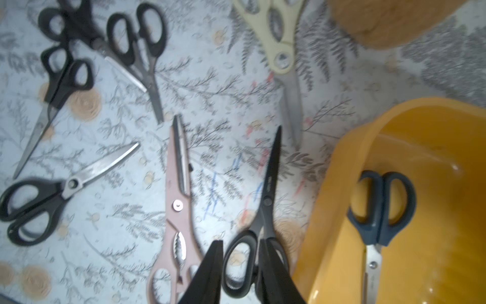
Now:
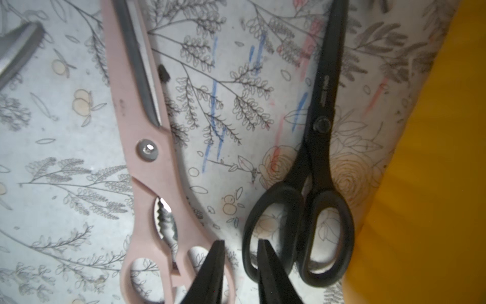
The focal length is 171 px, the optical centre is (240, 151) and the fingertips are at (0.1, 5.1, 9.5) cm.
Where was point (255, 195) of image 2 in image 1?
[231, 237]
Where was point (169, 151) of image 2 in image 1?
[188, 207]
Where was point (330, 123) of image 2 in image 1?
[271, 201]
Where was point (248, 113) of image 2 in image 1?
[231, 190]
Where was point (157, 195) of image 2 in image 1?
[177, 230]
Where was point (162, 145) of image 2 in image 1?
[185, 204]
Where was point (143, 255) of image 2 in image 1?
[163, 266]
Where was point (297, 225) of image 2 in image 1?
[255, 259]
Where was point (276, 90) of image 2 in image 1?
[246, 180]
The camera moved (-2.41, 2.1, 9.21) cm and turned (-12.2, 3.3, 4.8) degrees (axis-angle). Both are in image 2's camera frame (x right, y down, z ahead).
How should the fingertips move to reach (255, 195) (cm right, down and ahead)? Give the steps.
In image 1: (231, 237)
Lens distortion: small
Without the rotation = (231, 237) rotated by (12.2, -3.3, -4.8) degrees = (227, 196)
Parallax in x = 227 - 255 = -28 px
Pixels from centre = 227 - 240 = -13 px
Depth = (focal length * move right - pixels from centre * move ahead) / parallax = (171 * (-2.41) - (-13) * 9.21) / (-28) = (-412.11 - (-119.73)) / (-28) = -292.38 / (-28) = 10.4 cm
Right of the camera ~ 0.9 cm
Down from the camera ~ 2.5 cm
Offset = (right, down, depth) - fingertips = (0.9, 2.5, 10.4) - (0.1, 5.1, 9.5) = (0.8, -2.6, 0.9) cm
Between the fingers? no
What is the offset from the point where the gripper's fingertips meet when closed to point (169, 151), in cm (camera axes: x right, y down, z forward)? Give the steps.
In image 1: (188, 207)
Lens distortion: small, but non-square pixels can throw off triangulation
Estimated depth ~ 9.3 cm
Right of the camera = (x - centre x) * depth / focal length = (169 - 240) * 9.3 / 171 = -3.9 cm
Down from the camera = (y - centre y) * depth / focal length = (151 - 151) * 9.3 / 171 = 0.0 cm
Offset = (right, down, depth) - fingertips = (-3.9, 0.0, 9.3) - (0.1, 5.1, 9.5) = (-4.0, -5.1, -0.2) cm
Between the fingers? no
